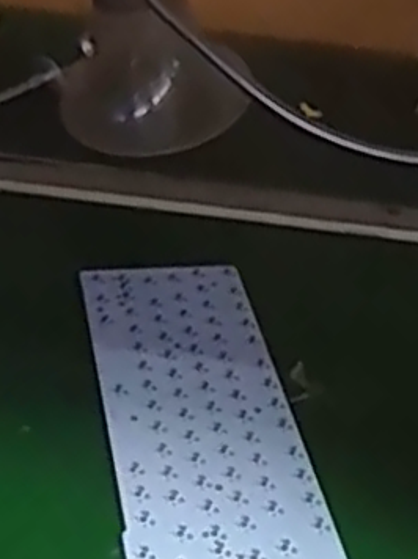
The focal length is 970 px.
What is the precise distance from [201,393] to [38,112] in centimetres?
34.7

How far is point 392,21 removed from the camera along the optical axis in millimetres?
1099

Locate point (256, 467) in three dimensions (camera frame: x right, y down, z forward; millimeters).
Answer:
(29, 114, 581)

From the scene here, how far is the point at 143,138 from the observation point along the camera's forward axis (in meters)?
0.813

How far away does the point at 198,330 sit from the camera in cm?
67.2

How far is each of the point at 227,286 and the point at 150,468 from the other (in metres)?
0.189

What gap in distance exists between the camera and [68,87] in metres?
0.873

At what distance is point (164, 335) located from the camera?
663 mm

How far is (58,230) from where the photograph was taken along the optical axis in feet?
2.729

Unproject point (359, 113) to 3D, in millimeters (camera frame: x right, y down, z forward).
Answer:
(142, -156, 945)

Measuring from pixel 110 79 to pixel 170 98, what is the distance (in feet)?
0.274

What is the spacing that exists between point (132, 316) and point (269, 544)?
204 millimetres

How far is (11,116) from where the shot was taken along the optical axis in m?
0.847

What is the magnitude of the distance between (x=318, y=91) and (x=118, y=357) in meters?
0.403

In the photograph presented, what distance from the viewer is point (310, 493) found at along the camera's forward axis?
22.42 inches

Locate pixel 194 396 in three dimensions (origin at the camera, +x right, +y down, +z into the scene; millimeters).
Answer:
(-10, 76, 622)

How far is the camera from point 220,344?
0.664m
